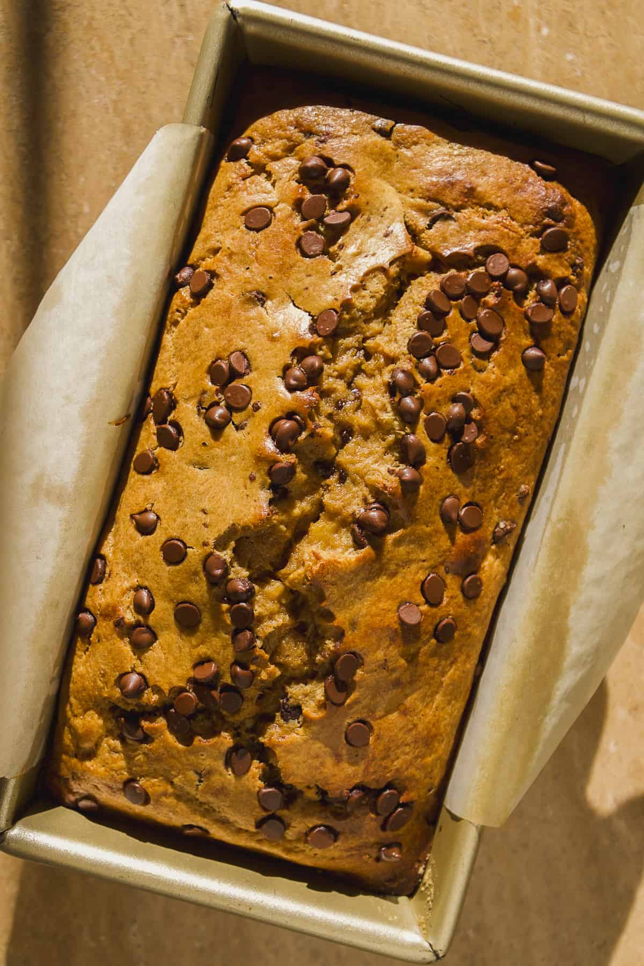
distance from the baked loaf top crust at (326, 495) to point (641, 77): 191 millimeters.
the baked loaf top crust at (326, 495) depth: 334 millimeters.
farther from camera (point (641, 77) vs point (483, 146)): Point (641, 77).
